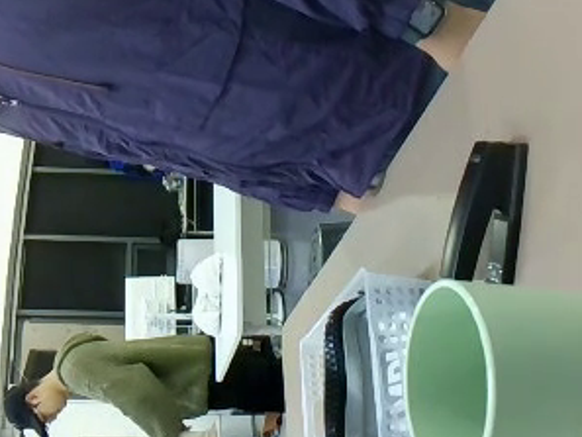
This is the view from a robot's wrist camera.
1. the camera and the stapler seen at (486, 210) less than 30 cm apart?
No.
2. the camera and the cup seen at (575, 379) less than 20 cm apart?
No.
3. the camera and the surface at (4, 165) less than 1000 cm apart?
Yes.
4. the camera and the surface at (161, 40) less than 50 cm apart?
No.
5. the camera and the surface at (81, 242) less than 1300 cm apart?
Yes.
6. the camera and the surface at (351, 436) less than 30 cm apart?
No.
